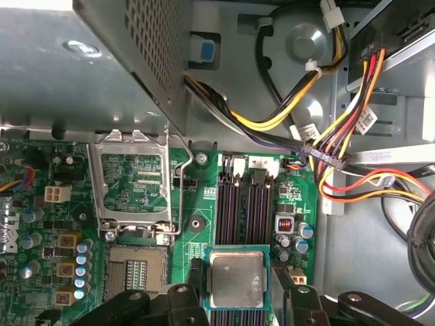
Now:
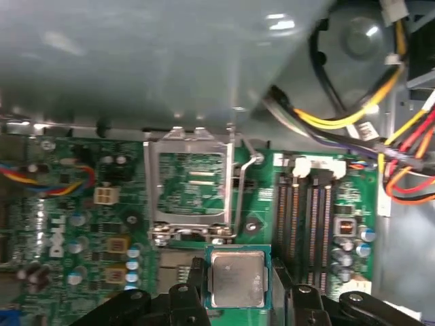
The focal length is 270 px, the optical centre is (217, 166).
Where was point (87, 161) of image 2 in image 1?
[39, 162]
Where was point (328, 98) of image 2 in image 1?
[273, 101]
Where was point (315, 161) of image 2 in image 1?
[256, 162]
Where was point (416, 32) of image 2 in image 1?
[354, 38]
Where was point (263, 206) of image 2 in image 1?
[207, 204]
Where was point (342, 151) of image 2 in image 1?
[284, 151]
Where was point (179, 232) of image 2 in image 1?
[125, 229]
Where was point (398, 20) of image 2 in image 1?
[336, 27]
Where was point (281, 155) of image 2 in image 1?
[221, 156]
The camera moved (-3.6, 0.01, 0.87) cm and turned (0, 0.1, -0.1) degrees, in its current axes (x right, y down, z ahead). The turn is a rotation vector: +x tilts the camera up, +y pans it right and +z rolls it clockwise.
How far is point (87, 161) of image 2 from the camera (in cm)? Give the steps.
Match in image 1: (39, 162)
Lens distortion: small
Without the rotation = (39, 162) rotated by (0, -0.1, 0.1) degrees = (38, 162)
Disparity in x = 38 − 87 = -49 px
Pixels from centre = 38 − 217 = -179 px
Depth = (focal length × move right − pixels from centre × move ahead) ÷ disparity = (270 × (-3.6) − (-179) × 0.87) ÷ (-49) = (-972 − (-155.73)) ÷ (-49) = -816.27 ÷ (-49) = 16.7 cm
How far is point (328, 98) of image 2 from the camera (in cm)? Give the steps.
Match in image 1: (273, 101)
Lens distortion: small
Without the rotation = (273, 101) rotated by (0, -0.1, 0.1) degrees = (273, 101)
Disparity in x = 273 − 328 = -55 px
Pixels from centre = 273 − 217 = 56 px
Depth = (focal length × move right − pixels from centre × move ahead) ÷ disparity = (270 × (-3.6) − 56 × 0.87) ÷ (-55) = (-972 − 48.72) ÷ (-55) = -1020.72 ÷ (-55) = 18.6 cm
